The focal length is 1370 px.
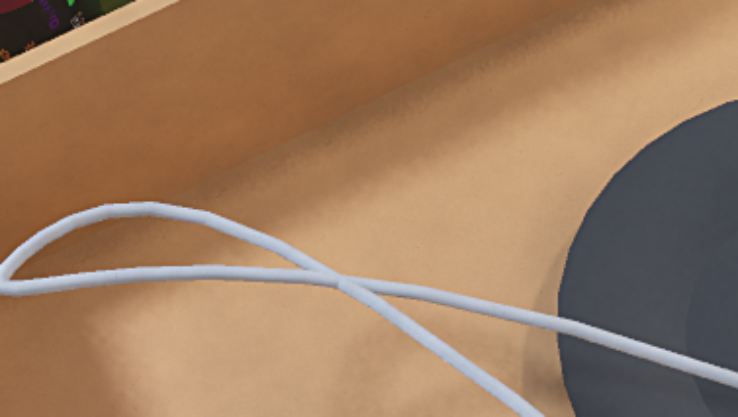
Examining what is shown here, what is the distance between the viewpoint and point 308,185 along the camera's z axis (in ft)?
2.03

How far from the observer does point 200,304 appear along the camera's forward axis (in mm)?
593

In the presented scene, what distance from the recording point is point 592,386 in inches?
21.12

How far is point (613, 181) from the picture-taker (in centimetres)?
58.2
